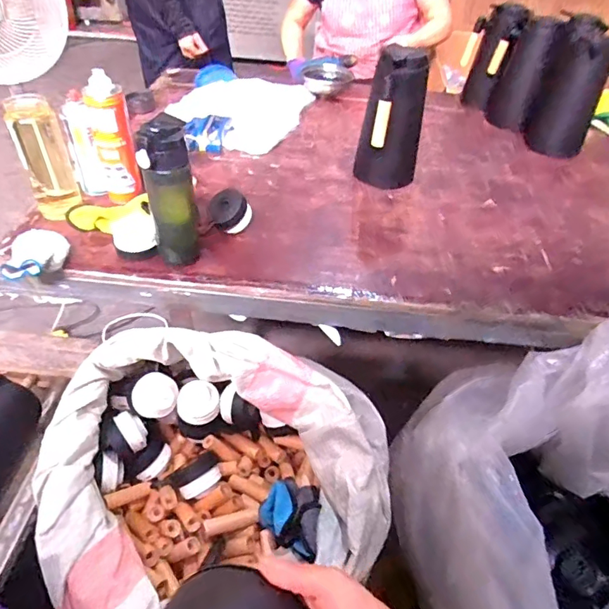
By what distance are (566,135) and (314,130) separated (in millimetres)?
622

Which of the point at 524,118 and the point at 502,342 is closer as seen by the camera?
the point at 502,342

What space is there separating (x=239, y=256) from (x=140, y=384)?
0.27 m

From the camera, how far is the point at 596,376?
65.0 centimetres

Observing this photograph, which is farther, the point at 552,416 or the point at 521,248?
the point at 521,248

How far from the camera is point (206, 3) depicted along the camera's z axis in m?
1.58

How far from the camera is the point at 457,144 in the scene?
114.9 cm

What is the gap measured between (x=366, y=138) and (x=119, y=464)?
0.75 metres

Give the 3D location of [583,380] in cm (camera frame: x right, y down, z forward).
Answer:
(38.7, 10.6, 65.7)

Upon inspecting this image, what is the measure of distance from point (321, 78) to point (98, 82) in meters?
0.76

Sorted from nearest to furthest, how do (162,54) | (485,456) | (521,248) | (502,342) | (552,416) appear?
(485,456), (552,416), (502,342), (521,248), (162,54)

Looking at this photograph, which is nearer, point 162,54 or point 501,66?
point 501,66

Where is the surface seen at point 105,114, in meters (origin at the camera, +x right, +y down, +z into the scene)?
(-0.355, -0.340, 0.846)

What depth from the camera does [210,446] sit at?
77.3cm

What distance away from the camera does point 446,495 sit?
71.1cm

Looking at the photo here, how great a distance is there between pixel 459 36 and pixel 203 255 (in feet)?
4.16

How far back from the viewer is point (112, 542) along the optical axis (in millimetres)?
618

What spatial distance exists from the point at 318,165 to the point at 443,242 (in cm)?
35.8

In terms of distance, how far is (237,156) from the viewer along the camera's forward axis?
1079 millimetres

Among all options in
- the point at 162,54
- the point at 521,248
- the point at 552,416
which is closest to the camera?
the point at 552,416

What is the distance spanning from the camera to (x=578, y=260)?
0.86m

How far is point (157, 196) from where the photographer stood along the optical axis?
0.69 metres

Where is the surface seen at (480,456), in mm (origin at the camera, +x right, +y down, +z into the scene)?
(234, 201, 628)
